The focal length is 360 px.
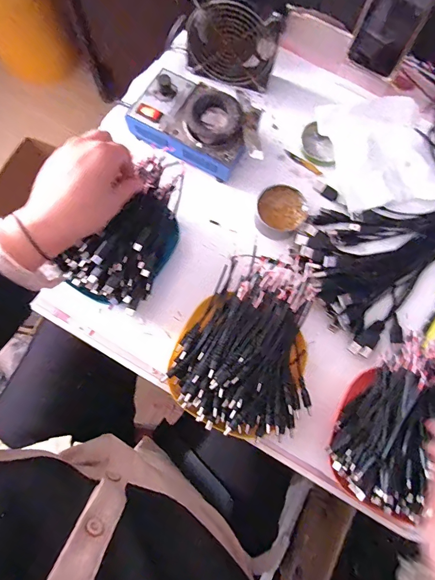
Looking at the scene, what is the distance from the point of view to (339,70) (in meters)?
0.532

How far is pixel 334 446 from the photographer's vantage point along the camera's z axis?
0.368m

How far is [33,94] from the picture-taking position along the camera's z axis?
131.6 cm

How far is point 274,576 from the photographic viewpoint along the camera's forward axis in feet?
2.066

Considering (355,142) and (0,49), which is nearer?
(355,142)

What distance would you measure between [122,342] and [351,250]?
304 millimetres

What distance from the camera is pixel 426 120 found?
0.513 metres

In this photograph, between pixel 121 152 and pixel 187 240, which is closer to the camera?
pixel 121 152

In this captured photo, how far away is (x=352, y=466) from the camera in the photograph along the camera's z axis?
357 mm

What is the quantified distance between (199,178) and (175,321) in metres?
0.192

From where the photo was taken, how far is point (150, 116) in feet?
1.477

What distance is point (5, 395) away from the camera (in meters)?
0.465

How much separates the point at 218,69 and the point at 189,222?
23.1cm

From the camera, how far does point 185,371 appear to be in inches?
15.03

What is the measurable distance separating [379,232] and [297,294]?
0.166 m

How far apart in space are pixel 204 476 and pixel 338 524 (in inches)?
10.25

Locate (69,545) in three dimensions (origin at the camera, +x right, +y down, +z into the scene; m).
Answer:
(-0.092, 0.157, 0.225)

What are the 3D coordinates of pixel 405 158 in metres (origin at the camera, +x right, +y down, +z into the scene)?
(0.252, -0.176, 0.488)

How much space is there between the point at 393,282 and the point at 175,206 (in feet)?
0.929

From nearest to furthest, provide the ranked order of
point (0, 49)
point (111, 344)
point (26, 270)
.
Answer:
point (26, 270) → point (111, 344) → point (0, 49)

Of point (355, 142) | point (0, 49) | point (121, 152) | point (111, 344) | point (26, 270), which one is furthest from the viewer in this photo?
point (0, 49)

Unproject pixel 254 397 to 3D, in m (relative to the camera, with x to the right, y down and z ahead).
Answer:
(0.036, 0.105, 0.357)

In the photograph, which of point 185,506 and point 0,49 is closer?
point 185,506
